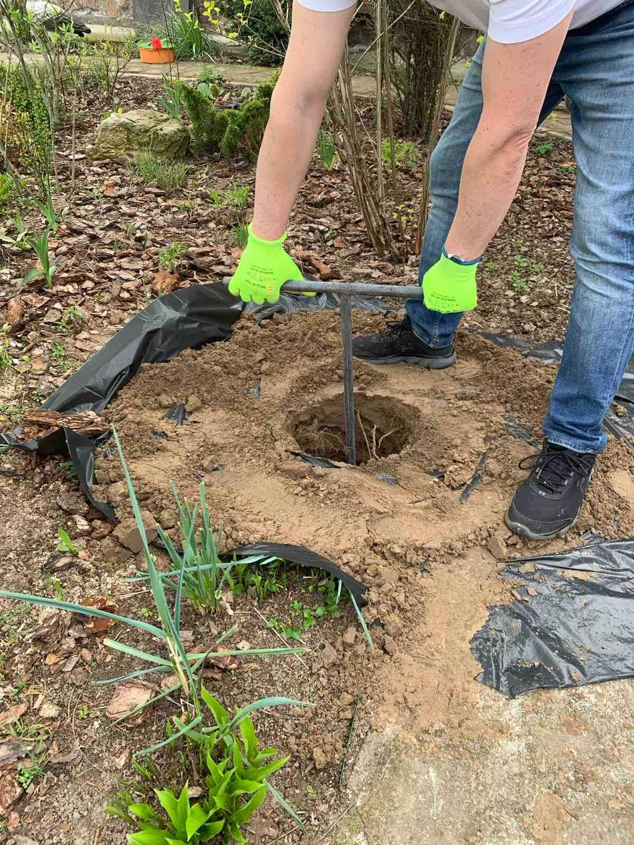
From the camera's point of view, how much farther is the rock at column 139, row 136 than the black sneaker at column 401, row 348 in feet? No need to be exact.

4 ft

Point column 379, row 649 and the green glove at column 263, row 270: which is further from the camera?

the green glove at column 263, row 270

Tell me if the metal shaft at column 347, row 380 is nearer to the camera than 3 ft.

nope

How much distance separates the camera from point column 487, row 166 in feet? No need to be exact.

5 ft

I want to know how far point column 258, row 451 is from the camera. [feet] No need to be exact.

7 ft

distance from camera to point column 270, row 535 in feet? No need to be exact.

6 ft

